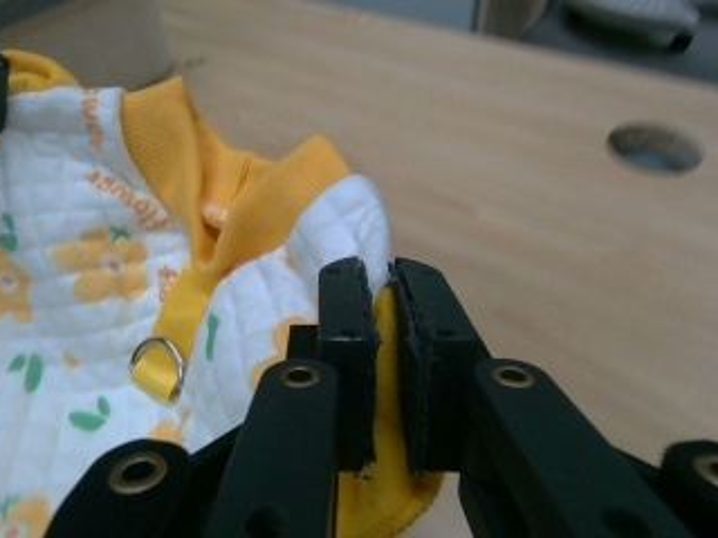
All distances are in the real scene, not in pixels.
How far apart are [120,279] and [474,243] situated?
0.159 meters

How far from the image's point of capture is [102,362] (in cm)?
16.9

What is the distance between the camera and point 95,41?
12.00 inches

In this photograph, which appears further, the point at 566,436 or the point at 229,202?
the point at 229,202

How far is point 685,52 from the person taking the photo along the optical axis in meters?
1.432

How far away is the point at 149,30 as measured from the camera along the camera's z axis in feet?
1.094

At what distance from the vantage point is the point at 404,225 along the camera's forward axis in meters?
0.251

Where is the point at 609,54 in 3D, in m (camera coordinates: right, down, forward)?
(0.726, -0.624, 1.452)

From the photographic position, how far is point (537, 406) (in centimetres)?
6.3

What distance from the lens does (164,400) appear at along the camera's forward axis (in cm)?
15.8

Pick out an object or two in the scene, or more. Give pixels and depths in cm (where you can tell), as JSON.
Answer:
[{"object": "dress", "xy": [3, 326], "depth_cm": 17.4}, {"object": "D-ring", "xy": [158, 364]}]

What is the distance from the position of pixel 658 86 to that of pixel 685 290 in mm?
179

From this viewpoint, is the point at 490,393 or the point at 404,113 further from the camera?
the point at 404,113

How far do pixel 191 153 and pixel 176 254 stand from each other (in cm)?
3.6

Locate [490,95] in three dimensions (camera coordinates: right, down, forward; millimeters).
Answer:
(87, -116, 329)

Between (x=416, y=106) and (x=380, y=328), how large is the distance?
0.261 metres

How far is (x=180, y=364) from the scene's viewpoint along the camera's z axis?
15.7cm

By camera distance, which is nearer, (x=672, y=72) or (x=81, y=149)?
(x=81, y=149)
